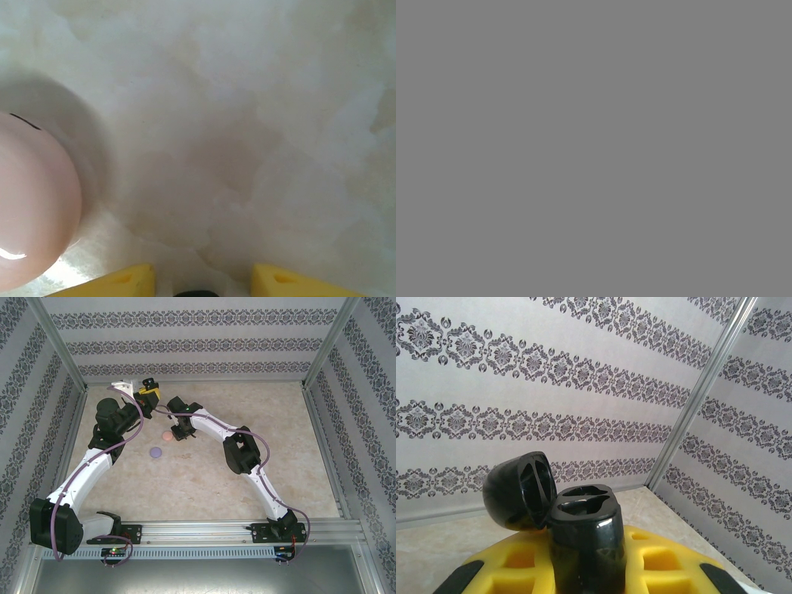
Identify whether the end effector should move up or down in the wrist image to point at the pink disc at (4, 200).
Answer: up
Relative to my fingertips, how far to the side is the pink disc at (4, 200)? In cm, please.
Answer: left: 4.8 cm
